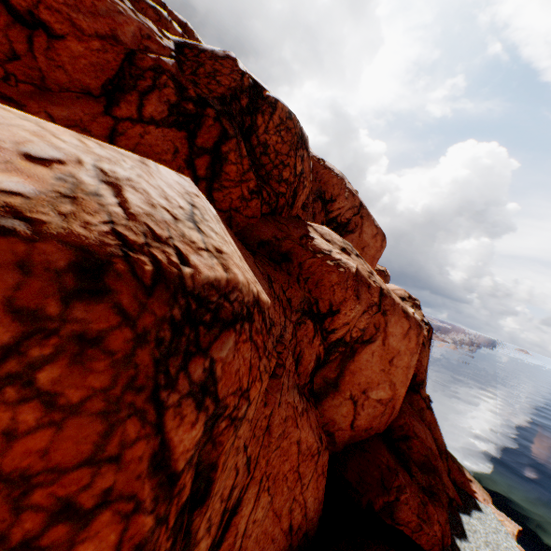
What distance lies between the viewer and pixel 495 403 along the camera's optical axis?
61763mm

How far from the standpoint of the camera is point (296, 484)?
12.0m

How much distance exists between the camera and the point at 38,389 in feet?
10.7

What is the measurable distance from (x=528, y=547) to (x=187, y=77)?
1512 inches

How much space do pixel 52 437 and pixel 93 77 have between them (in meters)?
12.2

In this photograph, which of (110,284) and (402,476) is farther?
(402,476)

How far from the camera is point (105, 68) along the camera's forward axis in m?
10.8

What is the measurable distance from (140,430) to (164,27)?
88.8 feet

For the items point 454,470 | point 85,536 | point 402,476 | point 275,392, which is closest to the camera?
point 85,536

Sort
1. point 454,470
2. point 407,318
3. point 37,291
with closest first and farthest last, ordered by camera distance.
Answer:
1. point 37,291
2. point 407,318
3. point 454,470

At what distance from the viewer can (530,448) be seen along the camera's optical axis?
43.1 meters

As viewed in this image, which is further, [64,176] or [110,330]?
[64,176]

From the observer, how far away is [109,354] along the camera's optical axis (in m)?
3.57

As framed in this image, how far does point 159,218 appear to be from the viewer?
5.16m

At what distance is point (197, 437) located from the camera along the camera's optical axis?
4731mm

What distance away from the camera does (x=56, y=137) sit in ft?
16.7

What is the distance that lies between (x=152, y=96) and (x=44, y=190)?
9.67 meters

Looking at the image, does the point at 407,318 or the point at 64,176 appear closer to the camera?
the point at 64,176

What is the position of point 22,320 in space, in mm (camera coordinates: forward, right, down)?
(3159, -2608, 466)

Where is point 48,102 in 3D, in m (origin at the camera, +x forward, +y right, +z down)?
(10.03, -7.52, -5.75)

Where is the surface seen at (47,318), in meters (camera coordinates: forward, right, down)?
(3.26, -2.44, 0.46)

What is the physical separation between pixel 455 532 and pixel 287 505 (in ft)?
47.3

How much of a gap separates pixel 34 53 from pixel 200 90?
18.1ft
